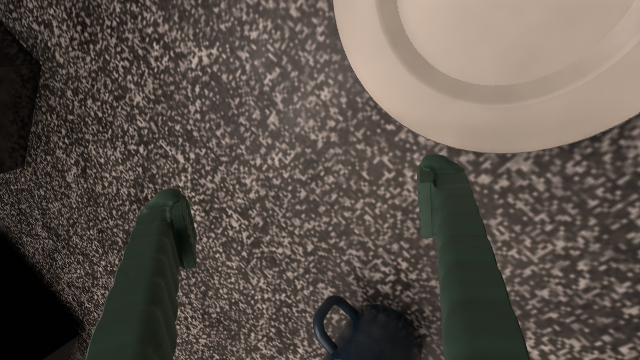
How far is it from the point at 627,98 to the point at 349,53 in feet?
0.649

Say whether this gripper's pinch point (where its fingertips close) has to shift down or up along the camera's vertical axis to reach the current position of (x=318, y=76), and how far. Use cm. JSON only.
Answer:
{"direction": "up", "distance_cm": 11.2}

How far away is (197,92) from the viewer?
41.9cm

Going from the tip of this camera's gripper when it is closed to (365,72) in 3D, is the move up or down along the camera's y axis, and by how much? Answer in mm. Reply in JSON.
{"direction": "up", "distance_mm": 105}

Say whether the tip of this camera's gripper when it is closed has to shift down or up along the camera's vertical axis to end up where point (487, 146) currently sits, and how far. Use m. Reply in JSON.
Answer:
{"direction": "up", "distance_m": 0.040}

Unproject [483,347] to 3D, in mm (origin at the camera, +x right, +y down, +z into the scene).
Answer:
(37, 38, 83)

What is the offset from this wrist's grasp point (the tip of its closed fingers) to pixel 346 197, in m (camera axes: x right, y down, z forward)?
(0.037, 0.005, 0.141)

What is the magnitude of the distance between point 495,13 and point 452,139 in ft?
0.312

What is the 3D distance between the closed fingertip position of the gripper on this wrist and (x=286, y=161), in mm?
166

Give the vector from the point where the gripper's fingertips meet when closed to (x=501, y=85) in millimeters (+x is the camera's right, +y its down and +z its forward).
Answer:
(147, -85, 42)

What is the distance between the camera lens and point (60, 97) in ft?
1.772

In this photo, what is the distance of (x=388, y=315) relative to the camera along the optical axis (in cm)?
37.8

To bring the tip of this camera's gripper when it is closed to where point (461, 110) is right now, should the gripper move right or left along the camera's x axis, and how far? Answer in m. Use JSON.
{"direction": "right", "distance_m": 0.121}

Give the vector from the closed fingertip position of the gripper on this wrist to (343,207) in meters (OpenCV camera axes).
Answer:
(0.034, 0.015, 0.147)

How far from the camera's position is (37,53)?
53.1cm

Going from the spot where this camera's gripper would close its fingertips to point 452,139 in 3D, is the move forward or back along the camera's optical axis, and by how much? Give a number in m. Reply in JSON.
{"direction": "forward", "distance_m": 0.062}

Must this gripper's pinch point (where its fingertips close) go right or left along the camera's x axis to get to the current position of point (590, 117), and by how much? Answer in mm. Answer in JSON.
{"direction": "right", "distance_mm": 195}

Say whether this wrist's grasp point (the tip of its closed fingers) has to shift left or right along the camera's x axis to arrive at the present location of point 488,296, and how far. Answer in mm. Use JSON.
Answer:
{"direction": "right", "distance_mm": 56}

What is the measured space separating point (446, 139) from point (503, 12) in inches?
3.87

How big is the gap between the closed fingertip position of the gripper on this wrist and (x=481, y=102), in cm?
15.9
